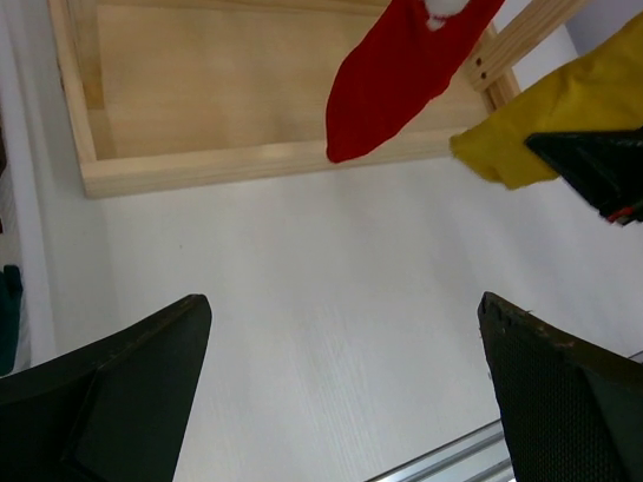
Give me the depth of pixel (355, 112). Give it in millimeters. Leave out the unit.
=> 343
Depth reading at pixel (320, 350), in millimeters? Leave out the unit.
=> 481
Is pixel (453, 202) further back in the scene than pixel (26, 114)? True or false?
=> true
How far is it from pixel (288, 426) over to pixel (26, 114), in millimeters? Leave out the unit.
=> 391
